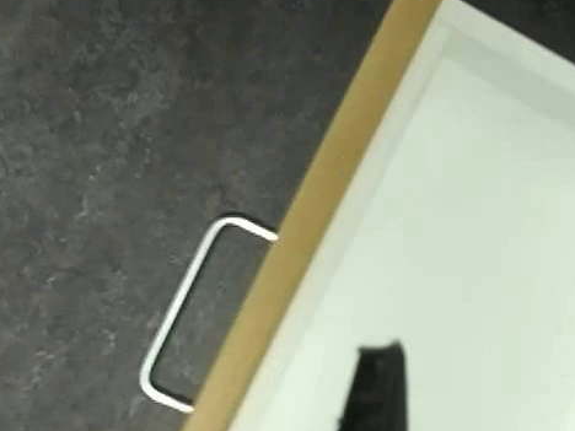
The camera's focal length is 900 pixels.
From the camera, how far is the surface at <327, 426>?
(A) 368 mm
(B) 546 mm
B
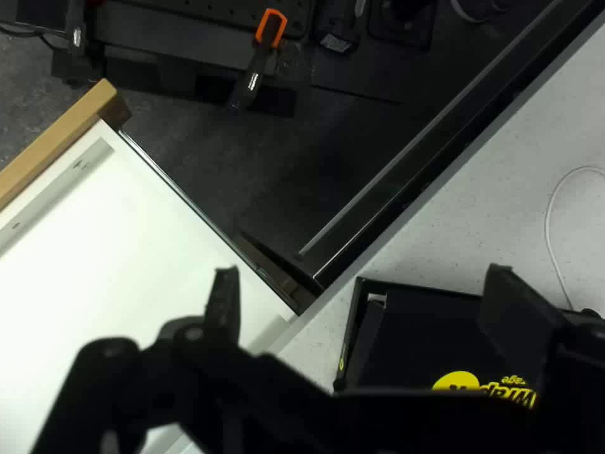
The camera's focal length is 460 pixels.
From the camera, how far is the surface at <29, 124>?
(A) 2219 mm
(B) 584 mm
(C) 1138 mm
C
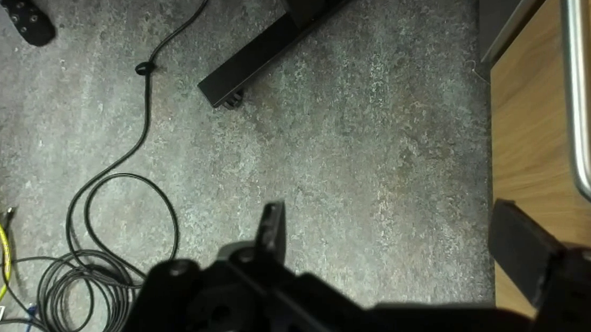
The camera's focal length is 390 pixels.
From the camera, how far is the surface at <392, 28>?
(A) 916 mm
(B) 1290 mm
A
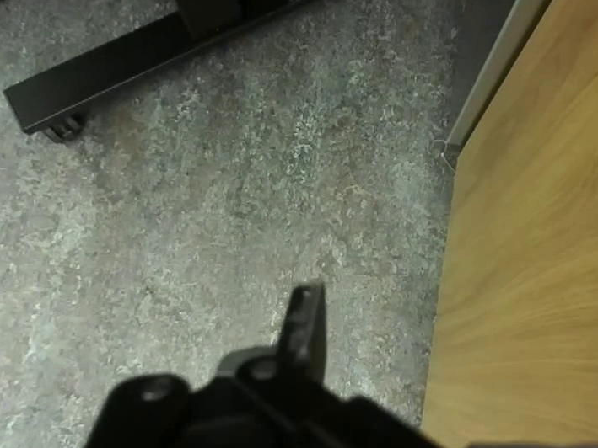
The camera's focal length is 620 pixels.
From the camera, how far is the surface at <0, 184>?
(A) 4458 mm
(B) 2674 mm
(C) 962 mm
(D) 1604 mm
C
